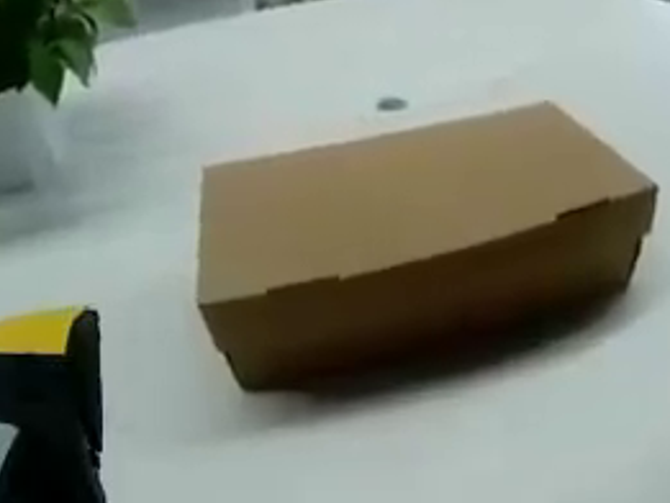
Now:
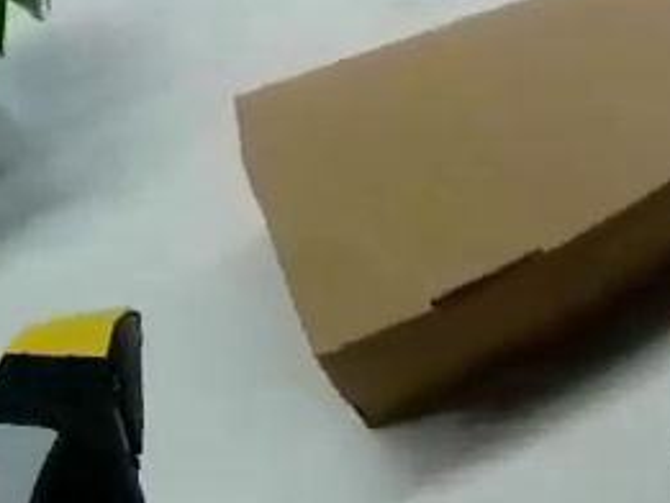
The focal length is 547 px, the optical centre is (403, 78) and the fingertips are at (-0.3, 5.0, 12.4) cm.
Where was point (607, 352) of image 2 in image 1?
[448, 370]
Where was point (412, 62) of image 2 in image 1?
[324, 162]
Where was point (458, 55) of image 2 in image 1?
[355, 161]
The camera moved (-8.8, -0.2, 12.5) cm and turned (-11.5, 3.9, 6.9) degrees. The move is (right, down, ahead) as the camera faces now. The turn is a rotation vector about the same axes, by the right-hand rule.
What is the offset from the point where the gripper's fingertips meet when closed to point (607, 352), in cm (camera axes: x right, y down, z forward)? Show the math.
In image 1: (448, 370)
Lens distortion: too large to triangulate
Depth: about 22.1 cm
Right of the camera: about 9.6 cm
Down from the camera: about 13.0 cm
From the fingertips = (right, down, depth) - fingertips = (9.6, 13.0, 22.1) - (-0.3, 5.0, 12.4) = (9.9, 8.0, 9.7) cm
Between the fingers? no
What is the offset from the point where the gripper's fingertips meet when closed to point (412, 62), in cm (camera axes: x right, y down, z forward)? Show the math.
In image 1: (324, 162)
Lens distortion: small
With the camera's turn undone = (324, 162) rotated by (11.5, -3.9, -6.9) degrees = (291, 63)
Disparity in x = 291 - 412 = -121 px
Pixels from centre = 291 - 403 = -112 px
Depth = (focal length * move right - pixels from centre * move ahead) / disparity = (547 * (-8.8) - (-112) * 12.5) / (-121) = (-4813.6 - (-1400)) / (-121) = -3413.6 / (-121) = 28.2 cm
Right of the camera = (x - centre x) * depth / focal length = (412 - 403) * 28.2 / 547 = 0.5 cm
Down from the camera = (y - centre y) * depth / focal length = (62 - 78) * 28.2 / 547 = -0.8 cm
From the fingertips = (right, down, depth) - fingertips = (0.5, -0.8, 28.2) - (-0.3, 5.0, 12.4) = (0.8, -5.8, 15.8) cm
Between the fingers? no
